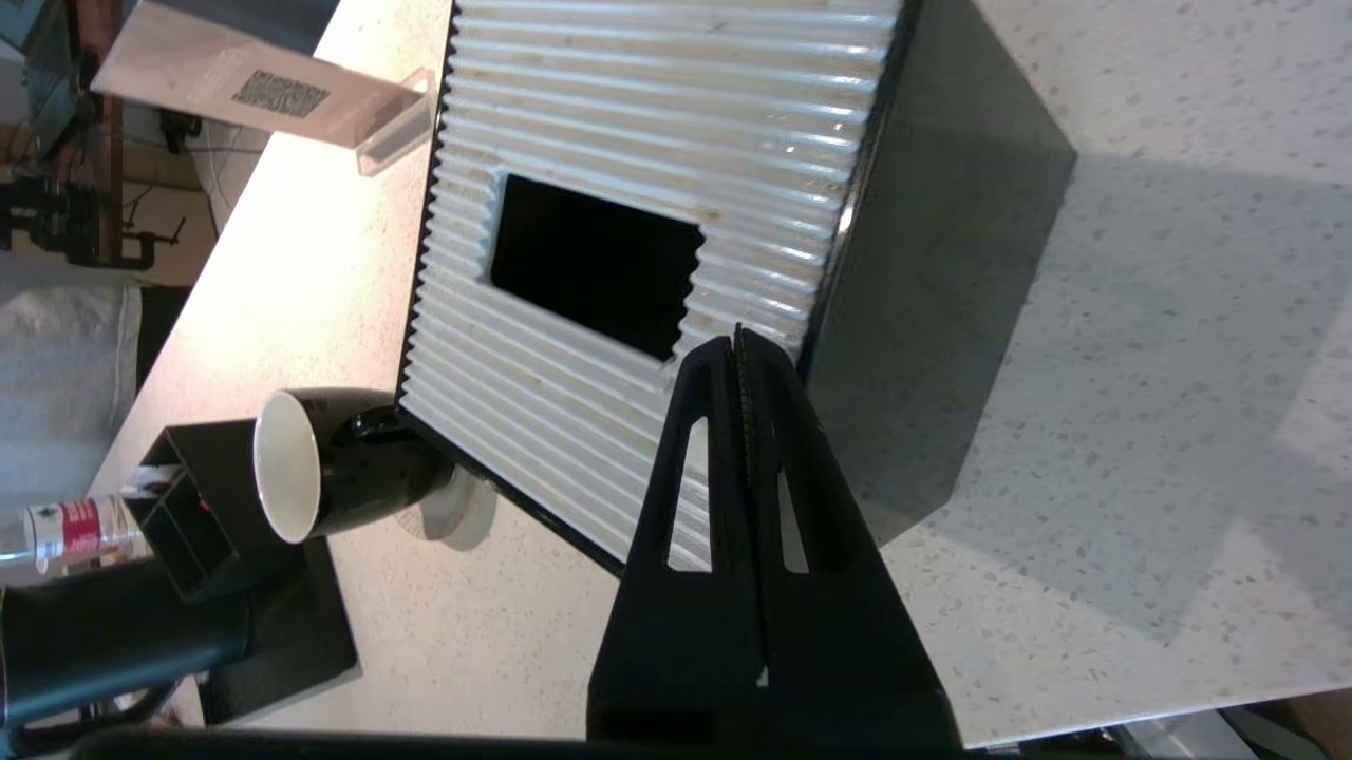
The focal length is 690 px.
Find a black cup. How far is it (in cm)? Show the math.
Location: (344, 466)
Opposite edges: (329, 389), (367, 523)
Apparent size = √((367 - 329)² + (523 - 389)²) = 139 px
Physical size ≈ 8.3 cm
Depth = focal length × physical size / apparent size = 690 × 8.3 / 139 = 41.2 cm
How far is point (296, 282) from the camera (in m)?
0.585
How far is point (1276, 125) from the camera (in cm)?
19.7
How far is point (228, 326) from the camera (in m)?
0.683
